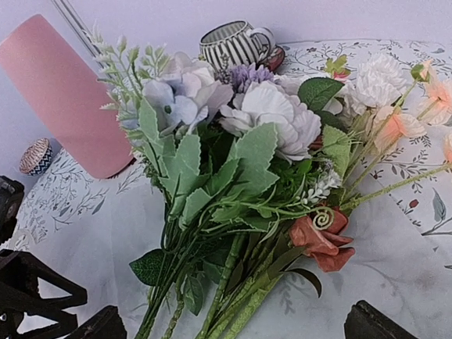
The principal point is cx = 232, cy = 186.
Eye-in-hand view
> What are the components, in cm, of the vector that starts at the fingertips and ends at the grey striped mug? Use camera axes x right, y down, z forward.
(0.1, -26.3, 26.7)
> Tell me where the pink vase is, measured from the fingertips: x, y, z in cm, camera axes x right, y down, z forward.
(-22.6, -17.9, 19.6)
